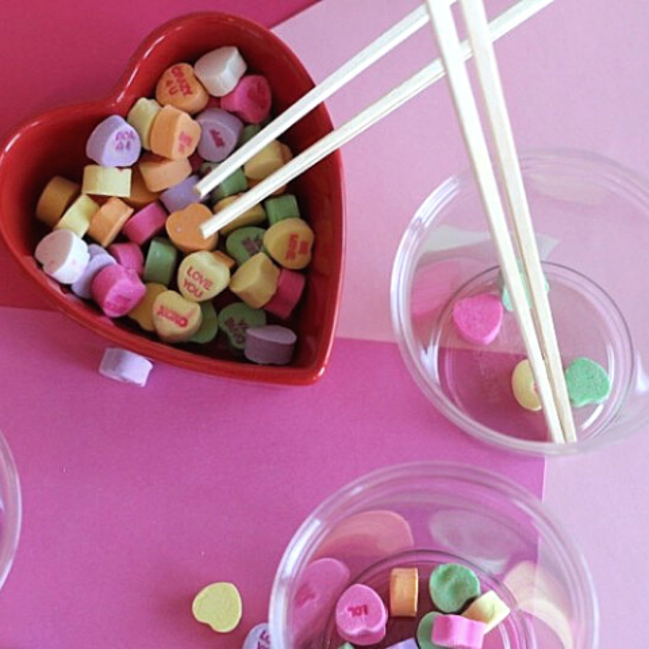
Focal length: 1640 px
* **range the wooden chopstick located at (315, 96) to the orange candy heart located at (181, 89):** 2.8 inches.
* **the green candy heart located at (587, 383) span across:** 0.6 inches.
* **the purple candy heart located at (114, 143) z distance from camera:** 19.2 inches.
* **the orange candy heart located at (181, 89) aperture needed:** 0.6 inches.
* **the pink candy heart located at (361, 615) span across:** 0.6 inches.
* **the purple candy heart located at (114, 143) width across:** 0.7 inches.
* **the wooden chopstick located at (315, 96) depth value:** 17.4 inches.
